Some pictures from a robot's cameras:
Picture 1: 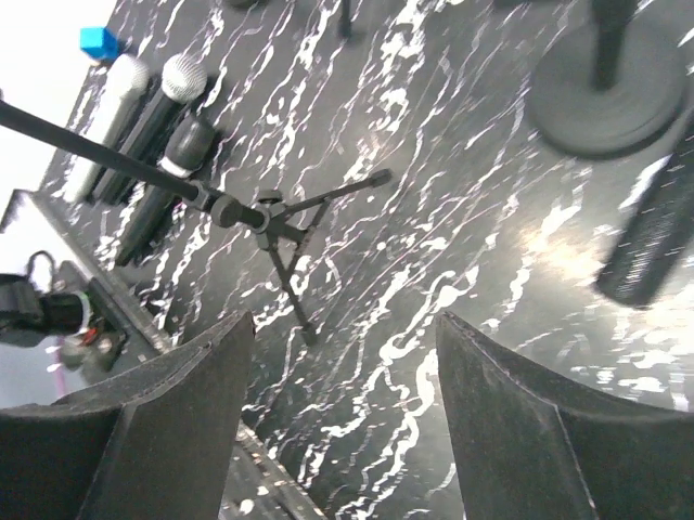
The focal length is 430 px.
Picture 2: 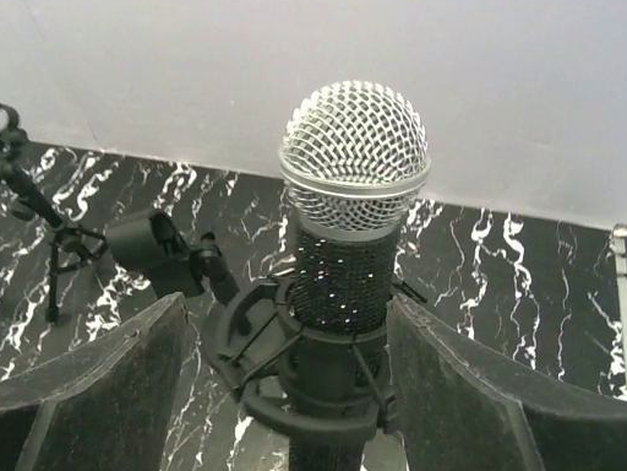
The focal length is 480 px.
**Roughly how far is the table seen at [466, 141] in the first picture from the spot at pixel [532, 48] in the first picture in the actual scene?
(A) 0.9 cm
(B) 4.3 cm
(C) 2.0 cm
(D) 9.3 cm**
D

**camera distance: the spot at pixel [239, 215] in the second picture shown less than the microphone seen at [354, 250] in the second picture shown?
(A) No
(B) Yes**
A

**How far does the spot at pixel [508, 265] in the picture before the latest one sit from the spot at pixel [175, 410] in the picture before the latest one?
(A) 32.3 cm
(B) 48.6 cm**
A

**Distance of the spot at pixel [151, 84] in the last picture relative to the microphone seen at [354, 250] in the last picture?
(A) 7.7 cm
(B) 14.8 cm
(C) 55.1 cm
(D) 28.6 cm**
C

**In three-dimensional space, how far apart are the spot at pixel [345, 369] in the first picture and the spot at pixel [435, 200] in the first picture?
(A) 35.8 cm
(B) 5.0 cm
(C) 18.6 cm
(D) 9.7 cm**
C

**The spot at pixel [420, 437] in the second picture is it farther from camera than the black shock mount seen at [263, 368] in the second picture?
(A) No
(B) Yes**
A

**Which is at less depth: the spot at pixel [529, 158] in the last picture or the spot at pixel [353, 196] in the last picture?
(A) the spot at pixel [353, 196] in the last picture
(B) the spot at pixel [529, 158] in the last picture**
A

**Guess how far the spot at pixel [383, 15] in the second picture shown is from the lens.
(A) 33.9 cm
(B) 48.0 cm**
B

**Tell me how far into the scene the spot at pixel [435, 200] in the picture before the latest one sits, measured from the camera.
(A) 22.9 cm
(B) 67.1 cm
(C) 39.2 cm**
C

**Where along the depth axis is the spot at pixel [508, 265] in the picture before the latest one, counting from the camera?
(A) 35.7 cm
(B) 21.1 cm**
A

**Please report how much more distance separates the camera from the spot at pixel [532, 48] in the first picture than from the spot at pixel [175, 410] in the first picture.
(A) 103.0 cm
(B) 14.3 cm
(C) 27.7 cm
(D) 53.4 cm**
C

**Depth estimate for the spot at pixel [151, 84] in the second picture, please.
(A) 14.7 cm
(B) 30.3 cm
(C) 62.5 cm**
C

